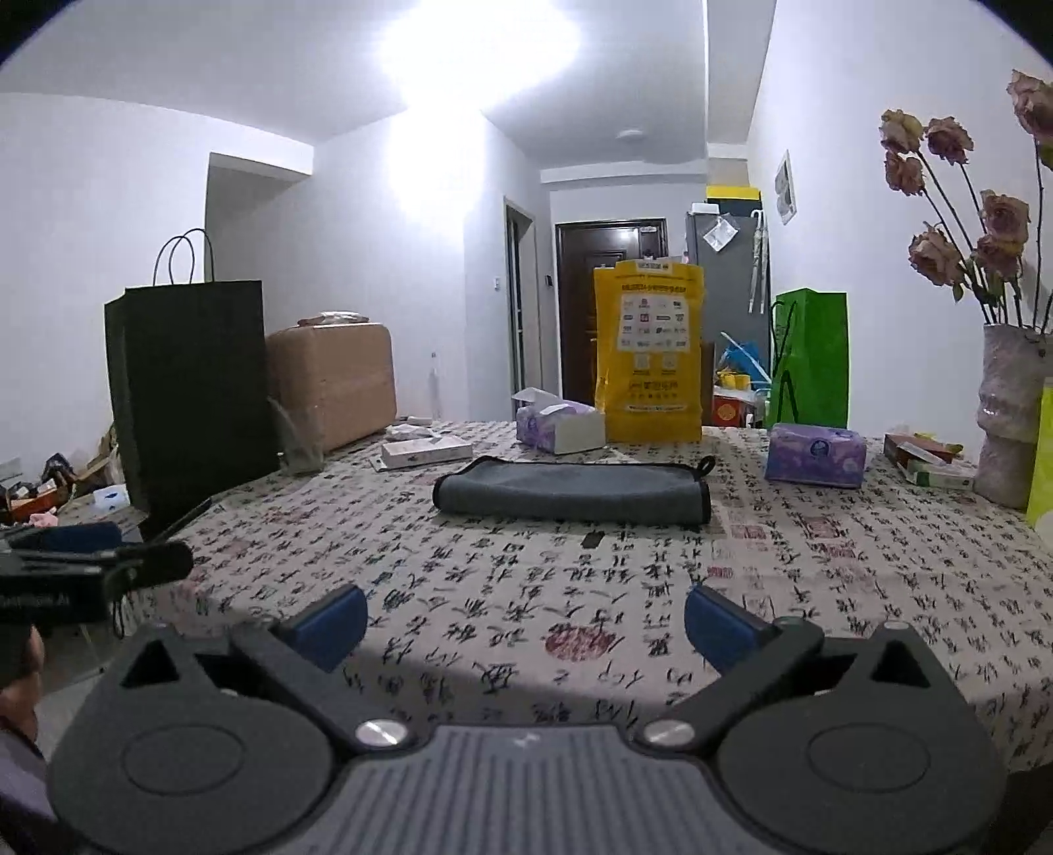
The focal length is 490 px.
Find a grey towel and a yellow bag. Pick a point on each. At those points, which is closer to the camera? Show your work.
Grey towel: pixel (645, 494), depth: about 46.9 cm
Yellow bag: pixel (649, 304), depth: about 71.4 cm
Compare the depths: 46.9 < 71.4
Closer: grey towel
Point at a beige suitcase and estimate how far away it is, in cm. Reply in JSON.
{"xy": [330, 375], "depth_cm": 79.3}
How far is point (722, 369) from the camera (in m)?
2.838
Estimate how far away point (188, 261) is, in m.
2.206
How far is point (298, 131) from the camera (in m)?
2.706
